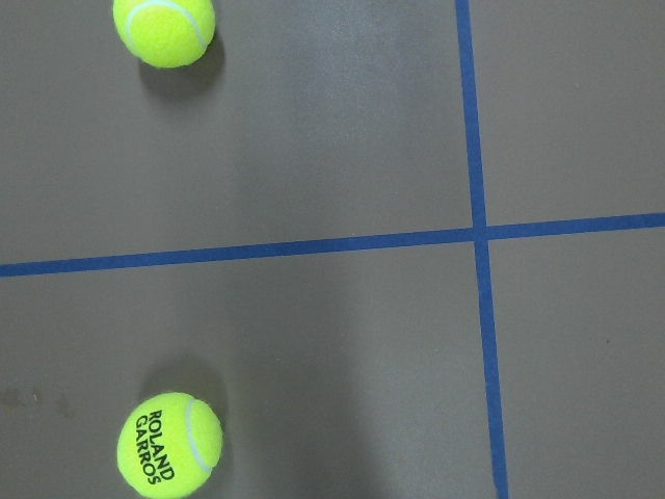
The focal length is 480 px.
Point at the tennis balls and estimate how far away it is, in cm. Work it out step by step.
Position in the image: (169, 443)
Edge pixels: (116, 445), (222, 445)
Size in pixels = 222 − 116 = 106 px
True size ≈ 6.8 cm
Depth = focal length × true size ÷ size in pixels = 480 × 6.8 ÷ 106 = 30.8 cm
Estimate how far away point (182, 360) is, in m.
0.372
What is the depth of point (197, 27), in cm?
33.0
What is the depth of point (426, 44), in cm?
36.2
